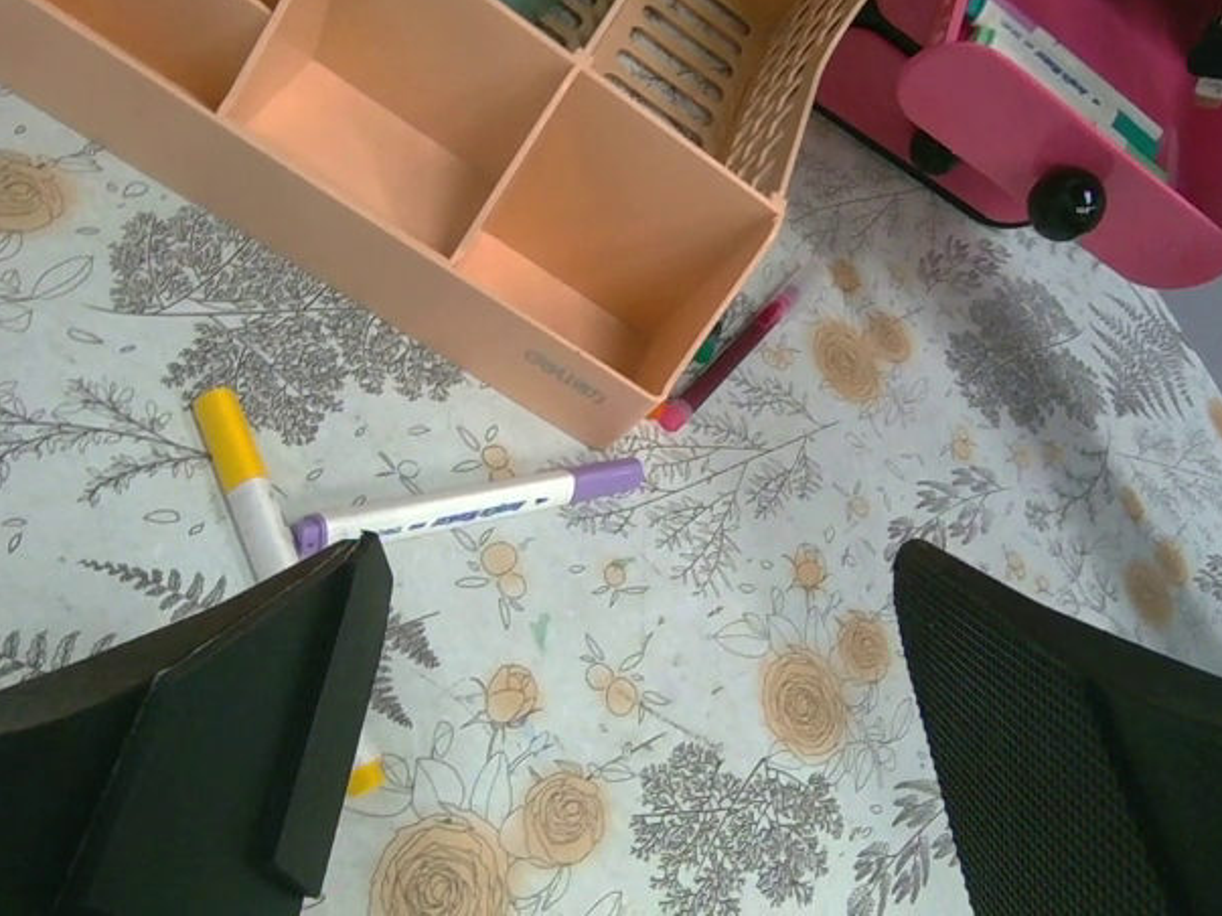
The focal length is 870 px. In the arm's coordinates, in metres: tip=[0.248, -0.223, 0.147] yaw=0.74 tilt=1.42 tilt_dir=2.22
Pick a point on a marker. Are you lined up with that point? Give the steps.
Marker: pixel (414, 515)
Where the gripper would land if lowered vertically: (405, 708)
Error right in the picture ~ -0.008 m
Error up in the picture ~ 0.055 m
Picture right, in the arm's axes = (cos(yaw), sin(yaw)) = (cos(0.74), sin(0.74)) = (0.738, 0.674)
Picture up, in the arm's axes = (-sin(yaw), cos(yaw)) = (-0.674, 0.738)
Move = error right * picture right + error up * picture up = -0.008 * (0.738, 0.674) + 0.055 * (-0.674, 0.738) = (-0.043, 0.035) m
Target = tip + move = (0.248, -0.223) + (-0.043, 0.035) = (0.205, -0.188) m
Length of the move = sqrt((-0.043)**2 + 0.035**2) = 0.055 m
Lined up (within 0.02 m)? 0.055 >= 0.02, so no
